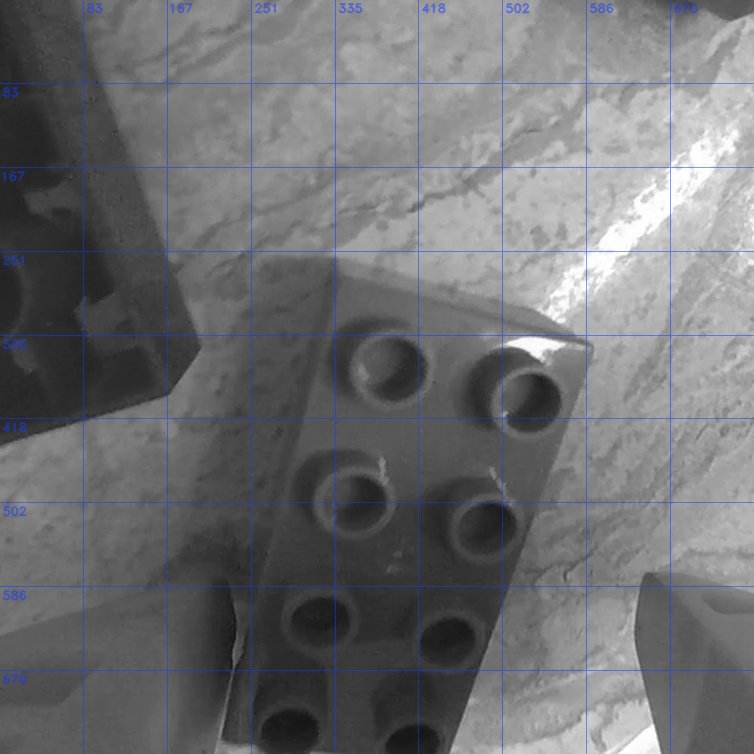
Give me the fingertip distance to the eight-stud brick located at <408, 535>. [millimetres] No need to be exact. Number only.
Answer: 21
